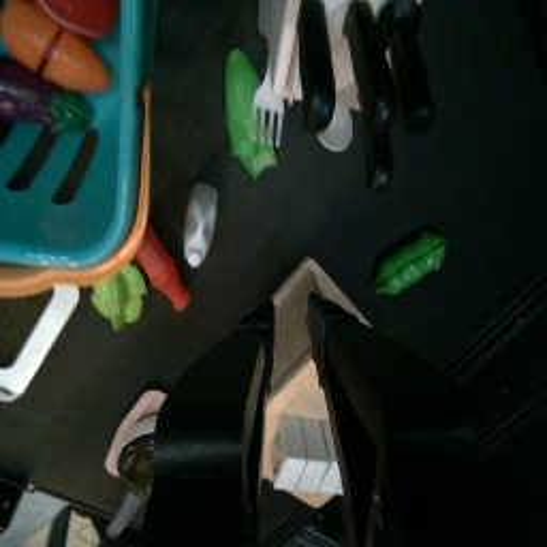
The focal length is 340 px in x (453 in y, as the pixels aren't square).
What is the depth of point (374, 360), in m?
0.09
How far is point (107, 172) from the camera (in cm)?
25.6
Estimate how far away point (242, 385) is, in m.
0.08
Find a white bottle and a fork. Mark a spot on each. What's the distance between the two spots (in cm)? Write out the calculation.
White bottle: pixel (201, 208), depth ≈ 30.5 cm
Fork: pixel (263, 129), depth ≈ 30.2 cm
Offset in the image plane ≈ 7.7 cm
Depth offset = 30.5 - 30.2 = 0.3 cm
Straight-line distance = √(offset in the image plane² + depth offset²) = √(7.7² + 0.3²) = 7.7 cm
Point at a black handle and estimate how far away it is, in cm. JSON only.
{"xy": [400, 20], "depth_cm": 17.3}
